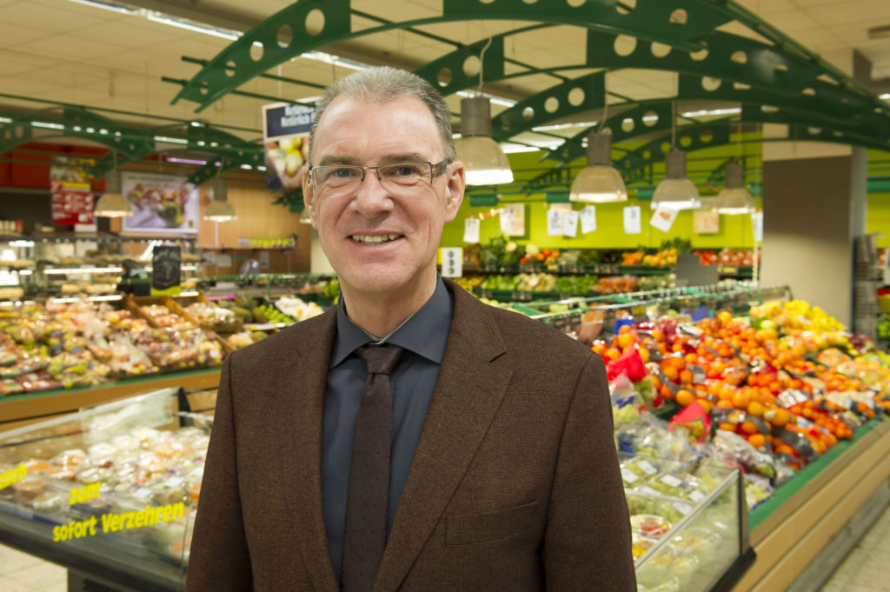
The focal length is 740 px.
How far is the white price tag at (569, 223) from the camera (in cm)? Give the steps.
Endpoints: (571, 209), (569, 237)
Physical size ~ 38.8 cm
Apparent size = sqrt((571 - 569)**2 + (237 - 209)**2) = 28 px
Distance = focal length * physical size / apparent size = 740 * 38.8 / 28 = 1025.4 cm
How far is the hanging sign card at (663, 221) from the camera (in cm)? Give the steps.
Endpoints: (673, 209), (662, 231)
Physical size ~ 26.3 cm
Apparent size = sqrt((673 - 662)**2 + (231 - 209)**2) = 25 px
Distance = focal length * physical size / apparent size = 740 * 26.3 / 25 = 778.5 cm
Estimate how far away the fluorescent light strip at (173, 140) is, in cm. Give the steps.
Endpoints: (154, 138), (188, 142)
Physical size ~ 37.7 cm
Apparent size = sqrt((188 - 154)**2 + (142 - 138)**2) = 34 px
Distance = focal length * physical size / apparent size = 740 * 37.7 / 34 = 820.5 cm
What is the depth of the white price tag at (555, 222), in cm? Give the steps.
Endpoints: (555, 209), (554, 236)
Physical size ~ 38.6 cm
Apparent size = sqrt((555 - 554)**2 + (236 - 209)**2) = 27 px
Distance = focal length * physical size / apparent size = 740 * 38.6 / 27 = 1057.9 cm
